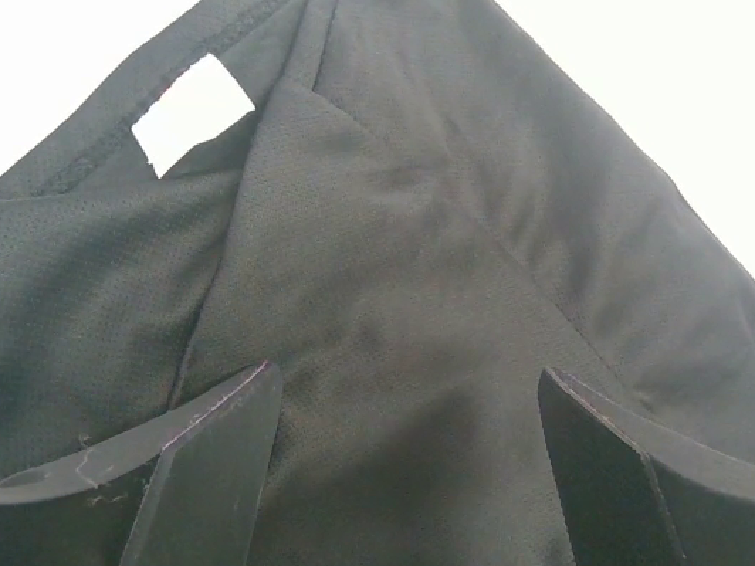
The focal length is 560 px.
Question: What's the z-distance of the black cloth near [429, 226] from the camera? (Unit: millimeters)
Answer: 180 mm

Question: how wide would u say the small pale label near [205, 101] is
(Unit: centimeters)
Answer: 1.7 cm

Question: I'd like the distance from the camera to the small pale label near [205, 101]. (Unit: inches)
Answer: 6.2 in

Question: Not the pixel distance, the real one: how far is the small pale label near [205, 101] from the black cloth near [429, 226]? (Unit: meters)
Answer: 0.076 m

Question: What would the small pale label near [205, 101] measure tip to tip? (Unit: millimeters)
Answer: 34 mm

